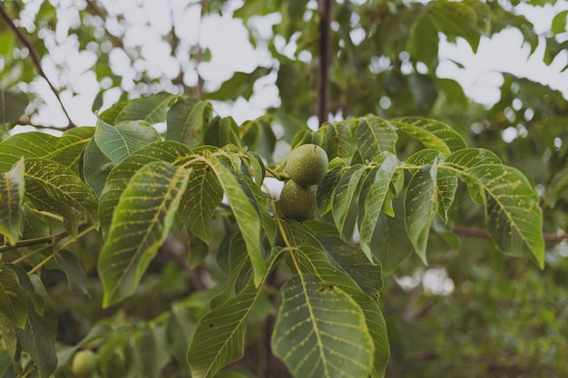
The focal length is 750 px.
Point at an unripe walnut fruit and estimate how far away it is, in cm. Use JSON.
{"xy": [307, 164], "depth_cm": 73.4}
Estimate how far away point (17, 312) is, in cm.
72.0
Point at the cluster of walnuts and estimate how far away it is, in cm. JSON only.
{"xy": [303, 181], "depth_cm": 74.4}
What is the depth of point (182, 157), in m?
0.671
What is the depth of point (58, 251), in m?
0.846
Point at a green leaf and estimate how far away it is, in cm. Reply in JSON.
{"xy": [140, 227], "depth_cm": 58.8}
